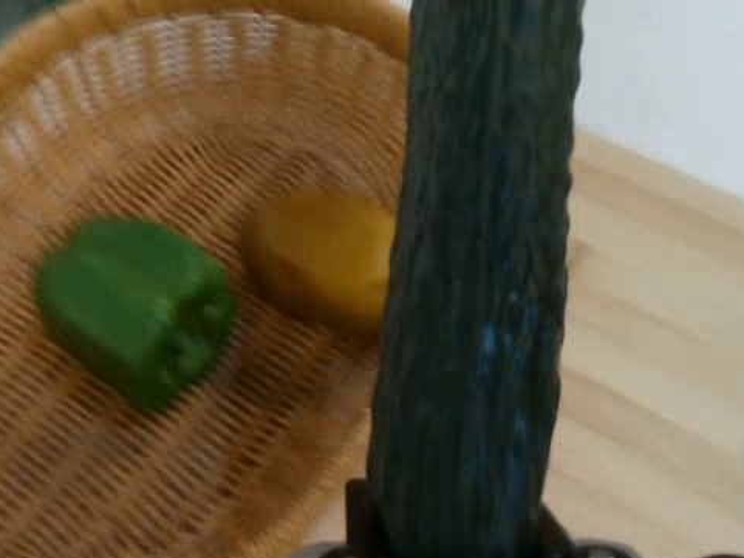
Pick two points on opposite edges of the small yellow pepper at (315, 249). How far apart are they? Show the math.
Physical size: about 5.8 cm
Endpoints: (305, 322), (324, 192)
Apparent size = sqrt((324 - 305)^2 + (322 - 192)^2) = 131 px
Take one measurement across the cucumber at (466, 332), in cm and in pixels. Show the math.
Physical size: about 2.8 cm
Endpoints: (384, 324), (562, 342)
Apparent size = sqrt((562 - 384)^2 + (342 - 324)^2) = 179 px
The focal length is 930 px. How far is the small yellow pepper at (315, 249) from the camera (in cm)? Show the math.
Depth = focal length * physical size / apparent size = 930 * 5.8 / 131 = 41.2 cm
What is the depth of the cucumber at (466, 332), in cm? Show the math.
Depth = focal length * physical size / apparent size = 930 * 2.8 / 179 = 14.5 cm
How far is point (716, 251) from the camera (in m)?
0.450
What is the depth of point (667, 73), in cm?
51.4
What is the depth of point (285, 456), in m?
0.408
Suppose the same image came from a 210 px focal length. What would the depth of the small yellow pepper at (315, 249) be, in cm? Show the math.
Depth = focal length * physical size / apparent size = 210 * 5.8 / 131 = 9.3 cm
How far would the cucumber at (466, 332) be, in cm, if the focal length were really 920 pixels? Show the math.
Depth = focal length * physical size / apparent size = 920 * 2.8 / 179 = 14.4 cm
